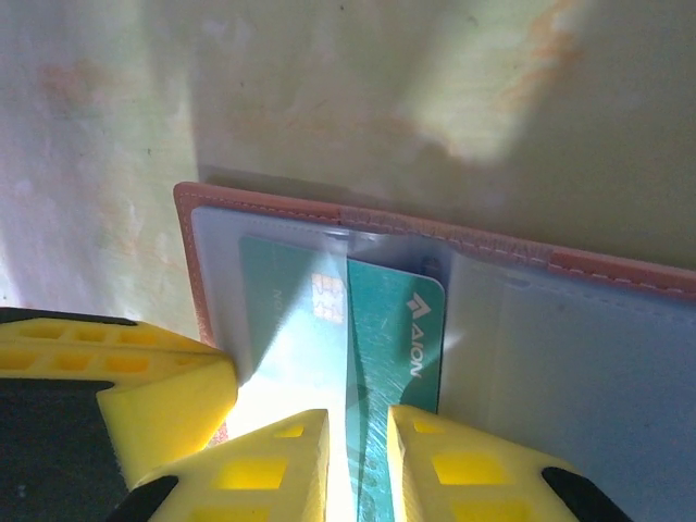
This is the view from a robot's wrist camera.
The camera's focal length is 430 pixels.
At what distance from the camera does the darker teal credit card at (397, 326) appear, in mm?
about 88 millimetres

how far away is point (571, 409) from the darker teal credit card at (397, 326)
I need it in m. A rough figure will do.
about 0.03 metres

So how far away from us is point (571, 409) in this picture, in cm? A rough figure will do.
about 7 centimetres

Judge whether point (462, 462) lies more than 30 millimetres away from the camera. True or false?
true

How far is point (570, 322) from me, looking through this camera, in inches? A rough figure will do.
about 3 inches

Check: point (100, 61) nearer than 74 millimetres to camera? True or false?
false

